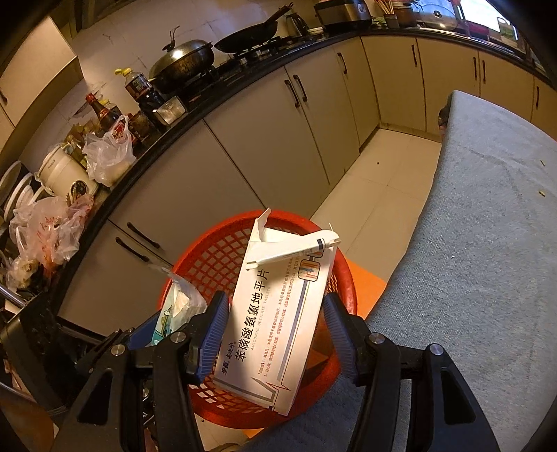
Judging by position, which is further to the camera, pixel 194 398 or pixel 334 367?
pixel 194 398

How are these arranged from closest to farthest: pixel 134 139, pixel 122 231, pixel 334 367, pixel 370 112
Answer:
pixel 334 367, pixel 122 231, pixel 134 139, pixel 370 112

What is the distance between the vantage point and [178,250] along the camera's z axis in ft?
2.132

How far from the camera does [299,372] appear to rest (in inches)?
3.95

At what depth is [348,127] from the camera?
40.04 inches

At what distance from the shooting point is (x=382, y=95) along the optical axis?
3.417 ft

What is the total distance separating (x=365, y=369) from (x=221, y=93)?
0.690 m

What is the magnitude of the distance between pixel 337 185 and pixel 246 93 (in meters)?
0.770

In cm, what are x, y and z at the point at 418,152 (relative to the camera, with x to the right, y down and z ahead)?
(92.0, -56.4, 105.2)

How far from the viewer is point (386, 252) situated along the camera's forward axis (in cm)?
85.6

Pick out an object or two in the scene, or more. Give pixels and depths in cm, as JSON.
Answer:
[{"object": "white medicine carton", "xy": [274, 320], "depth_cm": 11.2}]

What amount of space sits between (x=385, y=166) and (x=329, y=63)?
26.70 inches

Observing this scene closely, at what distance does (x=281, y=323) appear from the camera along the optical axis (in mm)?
110

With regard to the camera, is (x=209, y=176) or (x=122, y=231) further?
(x=209, y=176)

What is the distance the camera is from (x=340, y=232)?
100.6cm

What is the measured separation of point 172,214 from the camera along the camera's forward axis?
0.585m

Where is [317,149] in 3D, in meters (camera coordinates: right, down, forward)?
(0.198, -0.423, 0.915)

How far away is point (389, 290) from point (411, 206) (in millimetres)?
1005
